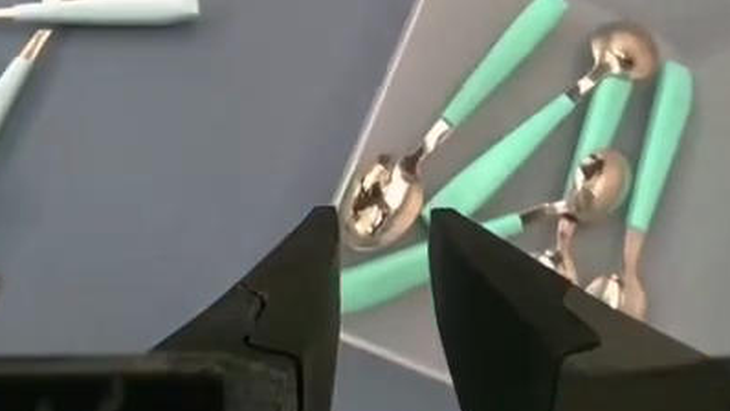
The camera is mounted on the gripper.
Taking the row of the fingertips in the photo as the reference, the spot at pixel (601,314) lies below it.
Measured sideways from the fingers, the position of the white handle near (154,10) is 10 centimeters to the left.
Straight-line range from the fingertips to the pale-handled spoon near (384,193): 18 centimeters.
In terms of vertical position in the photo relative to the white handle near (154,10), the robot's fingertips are further down.
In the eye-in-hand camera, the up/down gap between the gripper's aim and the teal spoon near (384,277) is 10 centimeters down.
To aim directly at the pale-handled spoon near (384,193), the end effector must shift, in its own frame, down.
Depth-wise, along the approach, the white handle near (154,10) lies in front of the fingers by 20 centimeters.
